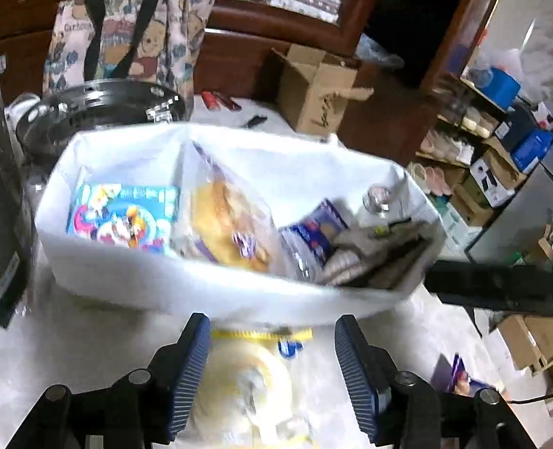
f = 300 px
### Out of the blue snack pack at (x=315, y=230) and the point at (x=225, y=98), which one is the farther away?
The point at (x=225, y=98).

### Out of the cardboard box at (x=325, y=96) and the capped bottle at (x=377, y=197), which one is the farther away?
The cardboard box.

### Out of the bear-print tote at (x=128, y=43) and the blue cartoon box at (x=123, y=216), which one is the farther away?
The bear-print tote.

### Out of the white fabric bin at (x=219, y=297) and the bagged round bread at (x=228, y=225), which one is the farther away?
The bagged round bread.

### Out of the point at (x=346, y=208) and the point at (x=438, y=360), which one is the farther away?
The point at (x=346, y=208).

### Out of the steel steamer tray at (x=99, y=110) and the point at (x=202, y=145), which one is the farther away?
The steel steamer tray at (x=99, y=110).

### distance from camera to the point at (x=362, y=414)? (in m)
0.072 m.

